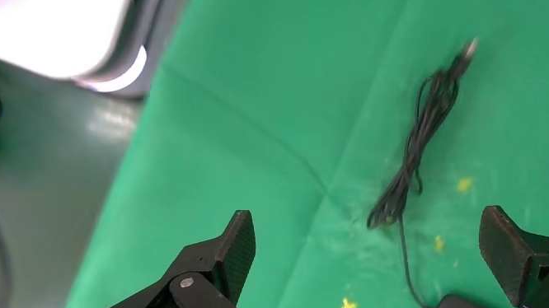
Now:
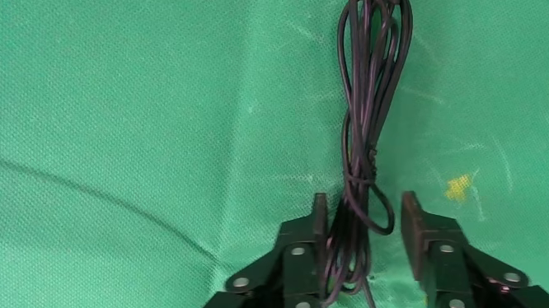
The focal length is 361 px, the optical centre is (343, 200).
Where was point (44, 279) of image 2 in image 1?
[241, 179]
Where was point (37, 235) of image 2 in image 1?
[246, 155]
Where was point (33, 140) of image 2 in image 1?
[260, 107]
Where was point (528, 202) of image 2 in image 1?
[503, 203]
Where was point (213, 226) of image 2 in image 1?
[330, 172]
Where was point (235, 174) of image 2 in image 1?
[349, 147]
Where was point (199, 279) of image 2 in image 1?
[315, 200]
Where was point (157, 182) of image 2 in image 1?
[310, 142]
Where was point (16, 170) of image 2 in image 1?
[248, 120]
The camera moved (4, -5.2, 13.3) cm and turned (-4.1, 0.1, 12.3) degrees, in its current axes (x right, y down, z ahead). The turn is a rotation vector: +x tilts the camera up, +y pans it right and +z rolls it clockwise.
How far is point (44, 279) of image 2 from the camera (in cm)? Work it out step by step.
Match in image 1: (241, 179)
Lens distortion: small
Corrected for the turn = (241, 179) rotated by (4.1, -0.1, -12.3) degrees = (235, 176)
Shift in x = 235 − 44 = 191 px
Pixels from centre = 235 − 343 = -108 px
Depth = (focal length × move right − pixels from centre × move ahead) / shift = (361 × 4 − (-108) × 13.3) / 191 = (1444 − (-1436.4)) / 191 = 2880.4 / 191 = 15.1 cm
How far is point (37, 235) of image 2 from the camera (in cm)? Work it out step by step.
Match in image 1: (246, 155)
Lens distortion: small
Corrected for the turn = (246, 155) rotated by (4.1, -0.1, -12.3) degrees = (234, 151)
Shift in x = 234 − 37 = 197 px
Pixels from centre = 234 − 343 = -109 px
Depth = (focal length × move right − pixels from centre × move ahead) / shift = (361 × 4 − (-109) × 13.3) / 197 = (1444 − (-1449.7)) / 197 = 2893.7 / 197 = 14.7 cm
